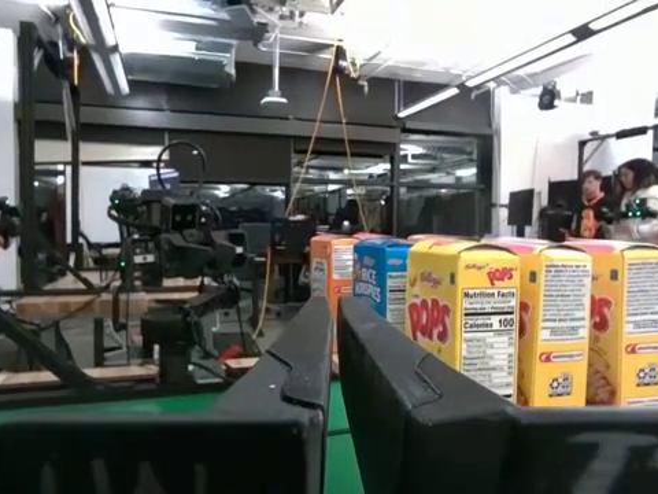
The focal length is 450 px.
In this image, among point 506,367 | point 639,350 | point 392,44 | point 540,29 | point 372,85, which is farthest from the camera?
point 372,85

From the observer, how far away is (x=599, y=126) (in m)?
4.29

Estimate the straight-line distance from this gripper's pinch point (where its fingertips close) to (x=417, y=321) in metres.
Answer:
0.21

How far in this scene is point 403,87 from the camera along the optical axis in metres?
4.59

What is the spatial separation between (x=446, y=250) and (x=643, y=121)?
473.8cm

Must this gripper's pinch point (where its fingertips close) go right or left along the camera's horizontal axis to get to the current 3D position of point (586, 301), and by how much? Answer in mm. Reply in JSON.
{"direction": "right", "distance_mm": 158}

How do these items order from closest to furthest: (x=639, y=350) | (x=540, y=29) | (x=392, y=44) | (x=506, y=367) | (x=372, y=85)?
(x=506, y=367)
(x=639, y=350)
(x=540, y=29)
(x=392, y=44)
(x=372, y=85)

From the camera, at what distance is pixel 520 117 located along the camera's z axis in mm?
4672

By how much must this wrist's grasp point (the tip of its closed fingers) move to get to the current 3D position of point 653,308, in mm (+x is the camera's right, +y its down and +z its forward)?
(218, 23, 209)

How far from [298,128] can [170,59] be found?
134.2cm

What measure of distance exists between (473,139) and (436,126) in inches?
20.04

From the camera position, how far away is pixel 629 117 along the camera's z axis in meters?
4.12

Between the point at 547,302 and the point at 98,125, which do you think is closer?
the point at 547,302

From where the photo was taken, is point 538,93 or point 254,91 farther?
point 538,93

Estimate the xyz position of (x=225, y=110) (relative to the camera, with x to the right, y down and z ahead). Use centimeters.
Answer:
(-93.3, -122.3, 396.1)

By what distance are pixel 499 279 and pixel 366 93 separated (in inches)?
176.60

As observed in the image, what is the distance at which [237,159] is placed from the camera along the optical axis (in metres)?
3.86

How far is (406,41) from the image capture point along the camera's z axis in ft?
12.16

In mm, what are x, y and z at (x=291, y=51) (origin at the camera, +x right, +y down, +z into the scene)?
(-343, -1746, 3979)

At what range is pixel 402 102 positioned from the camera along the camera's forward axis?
4580mm

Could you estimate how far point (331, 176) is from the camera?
14.273ft

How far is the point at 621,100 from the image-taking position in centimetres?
416.0

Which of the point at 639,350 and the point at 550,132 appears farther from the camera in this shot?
the point at 550,132

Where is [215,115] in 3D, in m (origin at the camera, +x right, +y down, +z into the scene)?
(-1.011, -1.165, 3.924)

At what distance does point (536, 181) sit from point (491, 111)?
910 millimetres

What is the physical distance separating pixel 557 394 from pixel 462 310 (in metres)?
0.09

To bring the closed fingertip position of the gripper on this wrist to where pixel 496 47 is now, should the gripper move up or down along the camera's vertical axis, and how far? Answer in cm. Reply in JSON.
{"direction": "up", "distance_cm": 163.9}
